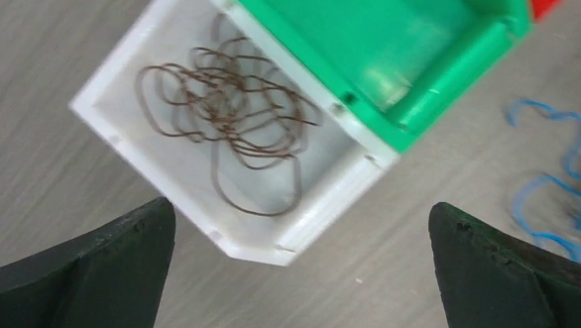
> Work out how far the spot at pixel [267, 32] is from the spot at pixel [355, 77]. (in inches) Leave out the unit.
3.8
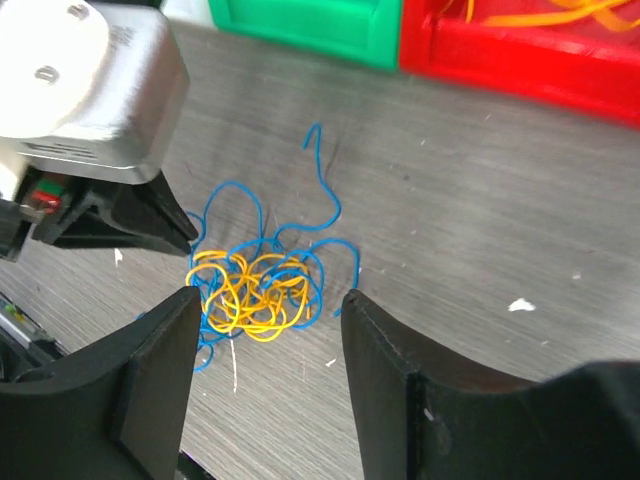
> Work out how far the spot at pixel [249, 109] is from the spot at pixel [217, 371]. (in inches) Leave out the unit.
7.0
